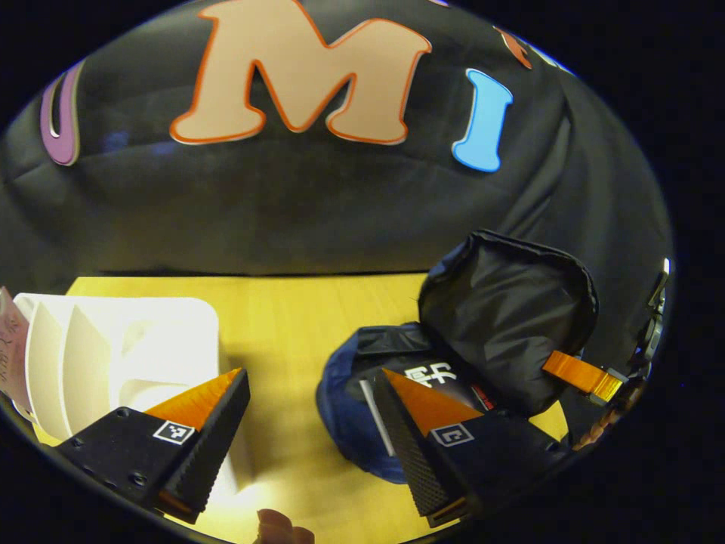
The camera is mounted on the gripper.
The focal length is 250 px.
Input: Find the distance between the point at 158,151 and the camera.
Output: 0.197 meters.
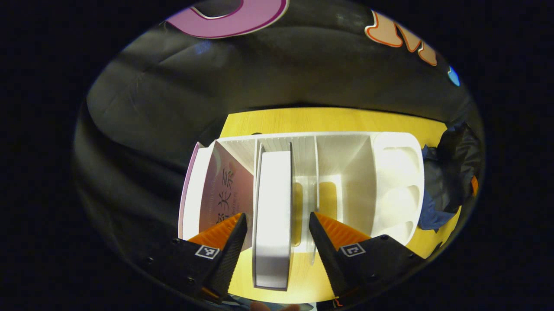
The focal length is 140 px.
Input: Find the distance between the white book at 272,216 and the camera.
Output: 0.126 meters.
